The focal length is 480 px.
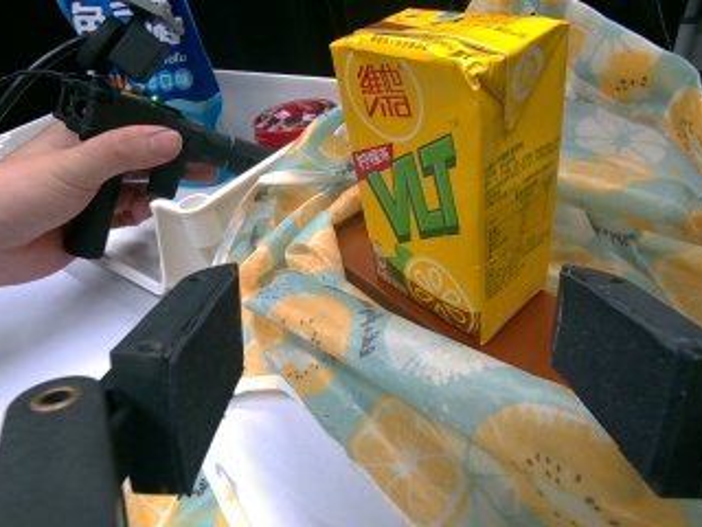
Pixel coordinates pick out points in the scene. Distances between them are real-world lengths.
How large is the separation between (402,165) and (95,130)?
199 mm

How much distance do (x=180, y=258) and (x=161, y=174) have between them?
59mm

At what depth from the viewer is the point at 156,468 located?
0.068m

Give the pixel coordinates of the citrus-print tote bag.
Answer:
(439,440)

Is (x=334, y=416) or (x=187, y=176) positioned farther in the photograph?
(x=187, y=176)

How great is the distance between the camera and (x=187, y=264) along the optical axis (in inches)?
11.19

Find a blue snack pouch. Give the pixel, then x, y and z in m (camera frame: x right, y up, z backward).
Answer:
[187, 66], at (-0.131, 0.157, -0.381)

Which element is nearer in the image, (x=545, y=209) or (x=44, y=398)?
(x=44, y=398)

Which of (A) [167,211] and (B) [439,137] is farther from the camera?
(A) [167,211]

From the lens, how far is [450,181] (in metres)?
0.147

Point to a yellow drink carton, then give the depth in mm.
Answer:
(450, 165), 143 mm

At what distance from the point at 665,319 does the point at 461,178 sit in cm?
7.8

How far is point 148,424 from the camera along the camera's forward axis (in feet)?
0.219

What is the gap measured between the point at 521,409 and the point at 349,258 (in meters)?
0.136

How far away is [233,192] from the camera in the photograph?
266mm

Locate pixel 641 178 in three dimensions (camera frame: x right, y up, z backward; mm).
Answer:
(128, 37, -208)

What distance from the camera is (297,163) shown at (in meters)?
0.261

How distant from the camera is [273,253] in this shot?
23.8 cm

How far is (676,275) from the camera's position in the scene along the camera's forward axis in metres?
0.208

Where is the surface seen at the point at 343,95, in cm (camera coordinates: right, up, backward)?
(-0.3, 5.9, -16.8)
